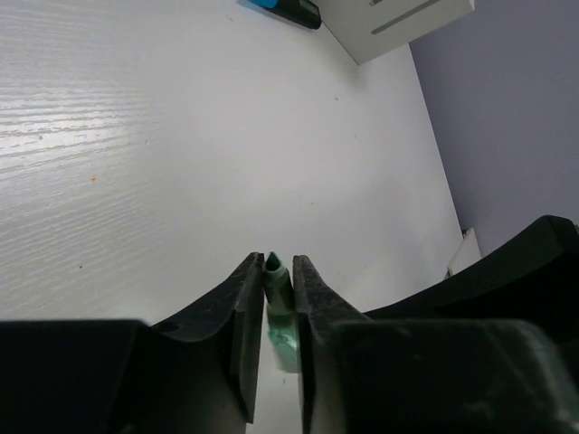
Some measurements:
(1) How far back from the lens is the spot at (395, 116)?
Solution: 18.9 inches
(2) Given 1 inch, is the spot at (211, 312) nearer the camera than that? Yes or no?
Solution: no
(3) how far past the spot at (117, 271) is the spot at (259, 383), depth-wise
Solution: 2.2 inches
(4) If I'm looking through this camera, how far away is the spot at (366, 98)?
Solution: 16.5 inches
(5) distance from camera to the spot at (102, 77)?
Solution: 7.0 inches
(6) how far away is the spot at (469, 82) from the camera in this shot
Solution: 23.7 inches
